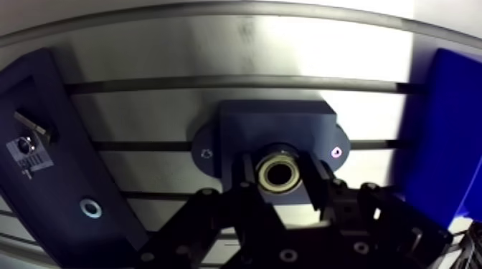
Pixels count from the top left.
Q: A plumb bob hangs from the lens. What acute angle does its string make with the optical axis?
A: about 27°
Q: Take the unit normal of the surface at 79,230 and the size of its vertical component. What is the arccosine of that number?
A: about 1°
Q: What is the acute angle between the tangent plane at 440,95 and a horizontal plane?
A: about 89°
